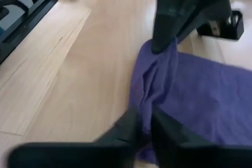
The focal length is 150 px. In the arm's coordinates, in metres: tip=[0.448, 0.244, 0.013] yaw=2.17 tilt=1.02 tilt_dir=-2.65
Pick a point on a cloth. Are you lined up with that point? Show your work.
Cloth: at (213, 102)
Going straight down, the gripper lands at: (139, 120)
Error right in the picture ≈ 0.072 m
Error up in the picture ≈ 0.021 m
Picture right, in the arm's axes = (cos(yaw), sin(yaw)) = (cos(2.17), sin(2.17)) = (-0.564, 0.826)
Picture up, in the arm's axes = (-sin(yaw), cos(yaw)) = (-0.826, -0.564)
Move = error right × picture right + error up × picture up = 0.072 × (-0.564, 0.826) + 0.021 × (-0.826, -0.564) = (-0.058, 0.048) m
New position = tip + move = (0.448, 0.244) + (-0.058, 0.048) = (0.390, 0.292) m
Distance to move = √((-0.058)² + 0.048²) = 0.075 m
Lined up (within 0.02 m)? 0.075 ≥ 0.02, so no
